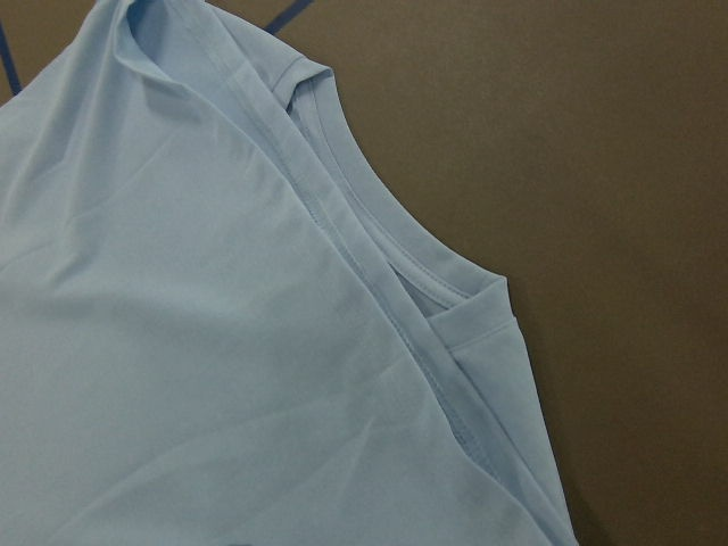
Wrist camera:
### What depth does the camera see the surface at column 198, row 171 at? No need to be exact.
The surface at column 198, row 171 sits about 32 cm away.

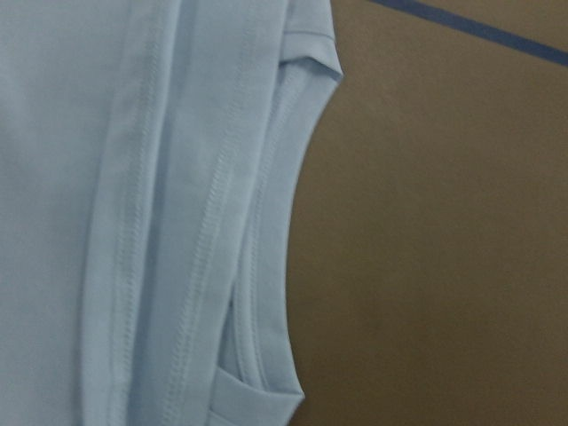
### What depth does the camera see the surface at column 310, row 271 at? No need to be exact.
The surface at column 310, row 271 sits about 20 cm away.

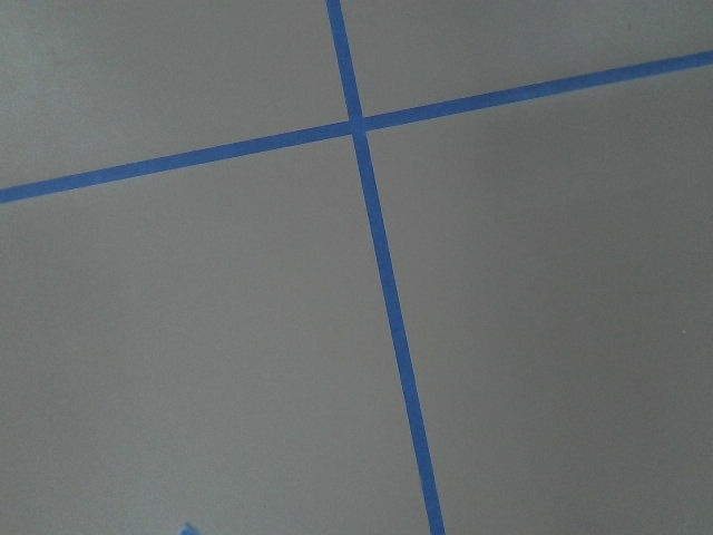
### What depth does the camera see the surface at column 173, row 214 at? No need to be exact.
The surface at column 173, row 214 sits about 37 cm away.

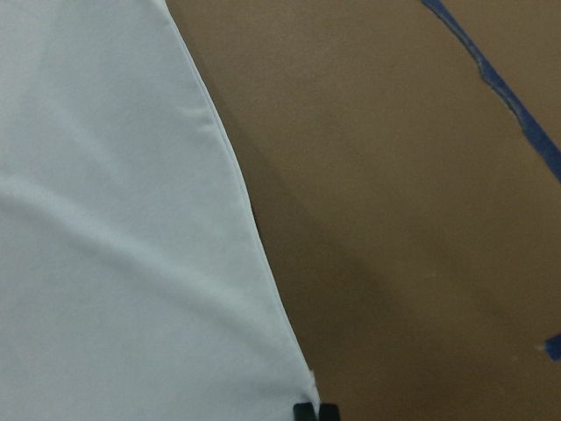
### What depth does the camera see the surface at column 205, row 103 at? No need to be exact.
The surface at column 205, row 103 sits about 26 cm away.

